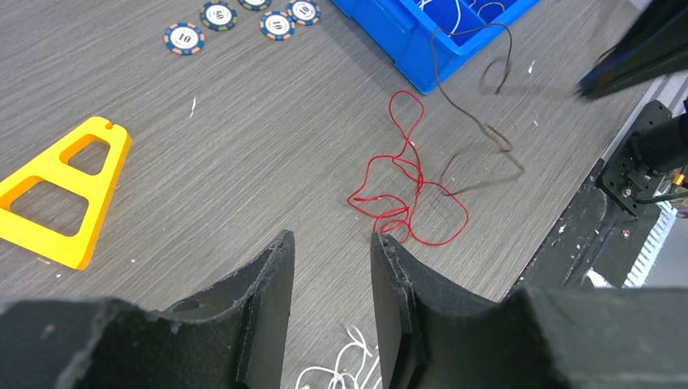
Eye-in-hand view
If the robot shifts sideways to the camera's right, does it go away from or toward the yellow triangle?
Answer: away from
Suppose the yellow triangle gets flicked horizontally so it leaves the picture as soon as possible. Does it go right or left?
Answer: left
